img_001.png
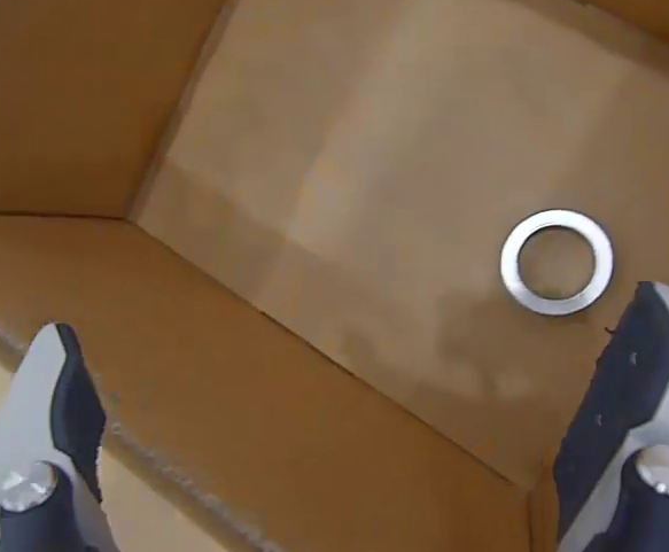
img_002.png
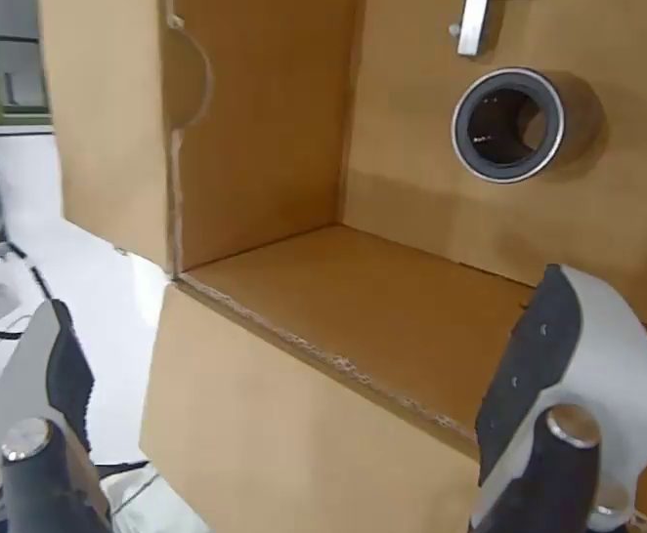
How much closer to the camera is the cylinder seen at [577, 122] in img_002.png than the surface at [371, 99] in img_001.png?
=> 76 millimeters
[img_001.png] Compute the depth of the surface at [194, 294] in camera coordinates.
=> 297 millimeters
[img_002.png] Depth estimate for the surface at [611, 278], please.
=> 262 millimeters
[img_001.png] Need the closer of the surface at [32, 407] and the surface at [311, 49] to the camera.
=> The surface at [32, 407]
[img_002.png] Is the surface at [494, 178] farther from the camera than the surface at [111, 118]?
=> No
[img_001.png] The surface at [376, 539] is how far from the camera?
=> 185 millimeters
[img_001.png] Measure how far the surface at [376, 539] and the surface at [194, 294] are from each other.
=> 166 millimeters
